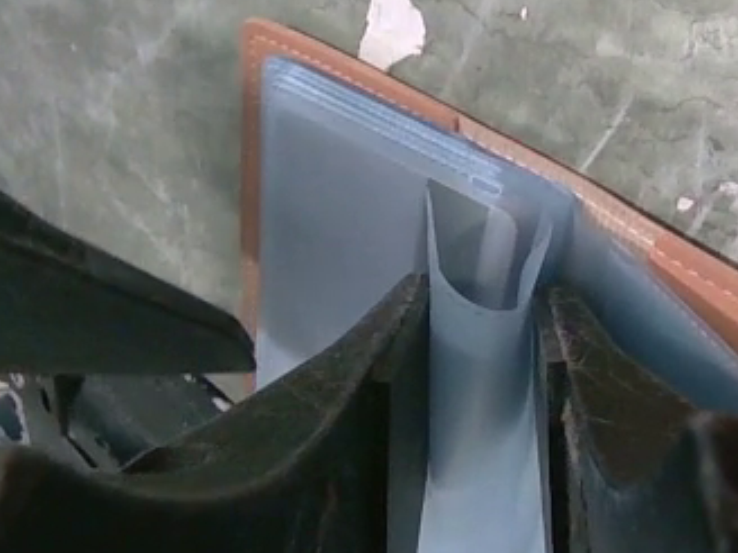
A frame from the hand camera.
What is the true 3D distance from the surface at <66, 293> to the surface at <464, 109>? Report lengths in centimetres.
8.0 centimetres
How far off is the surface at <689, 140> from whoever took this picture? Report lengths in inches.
4.8 inches
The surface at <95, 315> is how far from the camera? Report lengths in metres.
0.176 metres
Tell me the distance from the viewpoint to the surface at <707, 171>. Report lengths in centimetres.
12.1 centimetres
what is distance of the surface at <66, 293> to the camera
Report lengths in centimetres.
17.3 centimetres
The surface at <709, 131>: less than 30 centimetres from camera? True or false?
True
